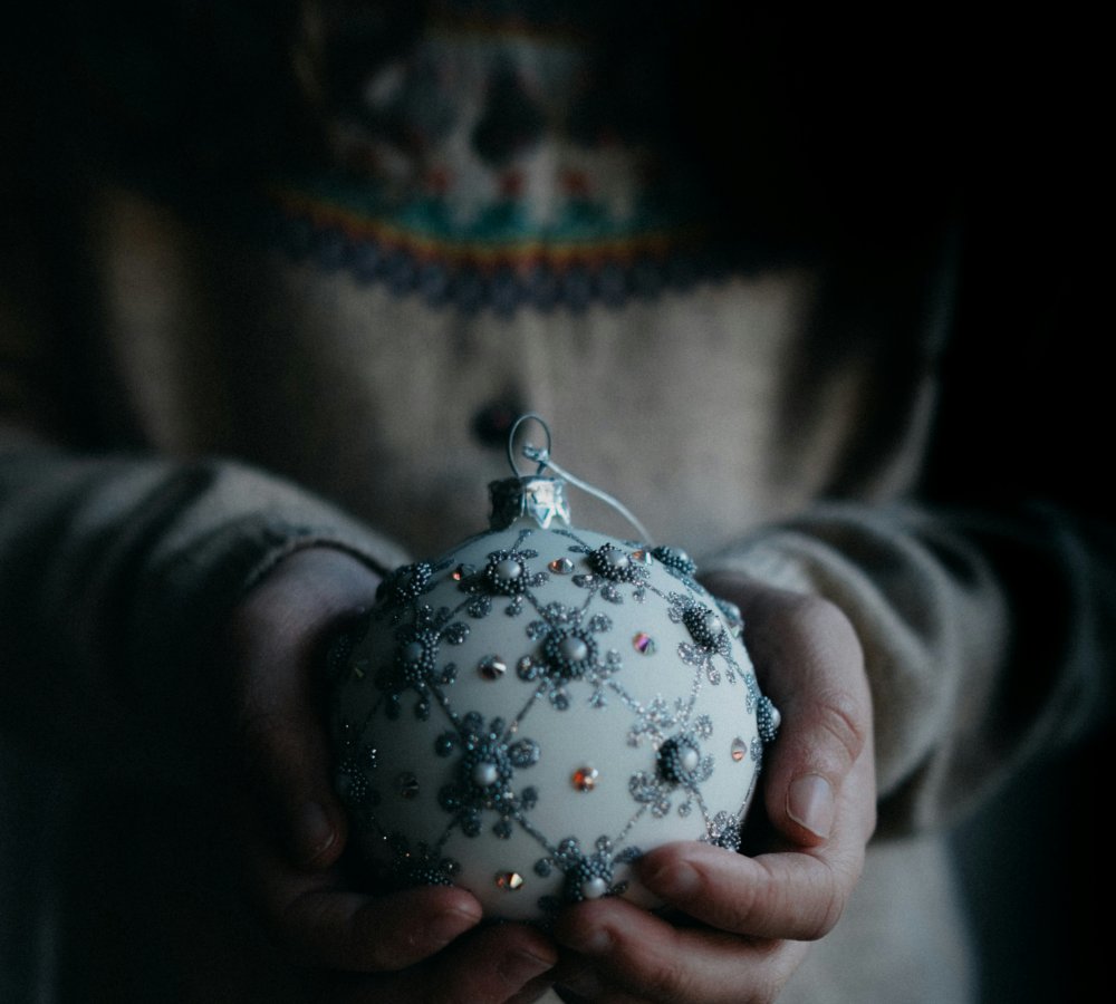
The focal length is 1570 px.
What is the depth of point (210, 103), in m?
0.426
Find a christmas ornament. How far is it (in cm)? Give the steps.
Pixel: (546, 710)
Edge pixels: (340, 794), (738, 629)
Apparent span = sqrt((738 - 340)^2 + (794 - 629)^2) = 431 px
Actual span ≈ 8.0 cm
Depth = focal length * actual span / apparent span = 1570 * 8.0 / 431 = 29.1 cm
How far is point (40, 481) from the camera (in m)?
0.423
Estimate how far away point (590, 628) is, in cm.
29.3
